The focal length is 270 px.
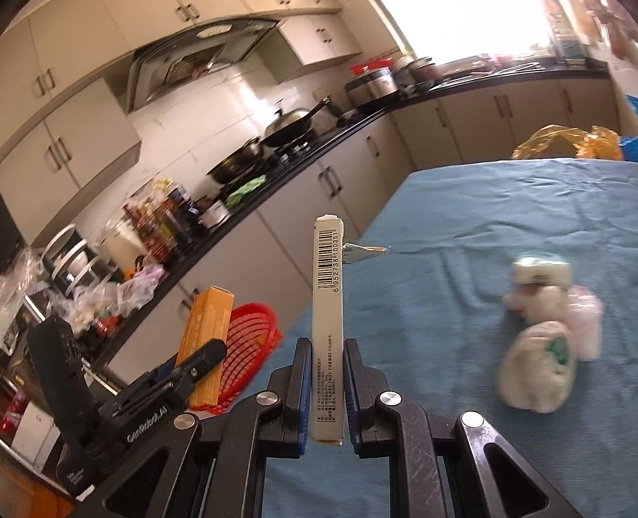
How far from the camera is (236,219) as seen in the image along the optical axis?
922 mm

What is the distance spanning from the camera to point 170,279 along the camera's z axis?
774 millimetres

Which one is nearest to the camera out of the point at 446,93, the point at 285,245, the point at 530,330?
the point at 530,330

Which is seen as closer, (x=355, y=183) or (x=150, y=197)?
(x=150, y=197)

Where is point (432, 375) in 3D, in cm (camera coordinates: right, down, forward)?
(9.7, 9.7, 19.8)

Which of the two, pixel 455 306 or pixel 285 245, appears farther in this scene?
pixel 285 245

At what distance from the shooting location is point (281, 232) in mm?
1054

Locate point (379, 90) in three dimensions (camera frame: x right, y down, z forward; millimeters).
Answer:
(376, -1073, 1429)

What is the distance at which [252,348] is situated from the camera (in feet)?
1.590

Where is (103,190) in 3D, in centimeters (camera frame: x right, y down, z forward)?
(-106.5, -35.9, 97.7)

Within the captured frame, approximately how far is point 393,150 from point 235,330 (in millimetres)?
1468

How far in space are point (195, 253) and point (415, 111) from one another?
4.759 ft

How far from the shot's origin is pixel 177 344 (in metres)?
0.792

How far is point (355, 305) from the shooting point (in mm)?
320

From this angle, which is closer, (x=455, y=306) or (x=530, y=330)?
(x=530, y=330)

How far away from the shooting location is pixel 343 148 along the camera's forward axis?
126.3cm

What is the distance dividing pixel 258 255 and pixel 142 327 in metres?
0.501

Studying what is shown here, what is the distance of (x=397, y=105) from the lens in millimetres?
1448

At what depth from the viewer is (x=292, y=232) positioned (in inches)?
42.87

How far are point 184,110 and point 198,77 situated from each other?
0.209m

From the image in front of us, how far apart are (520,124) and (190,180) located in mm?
1805

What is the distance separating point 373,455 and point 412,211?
413 millimetres

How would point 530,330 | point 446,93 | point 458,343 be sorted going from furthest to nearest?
point 446,93
point 458,343
point 530,330
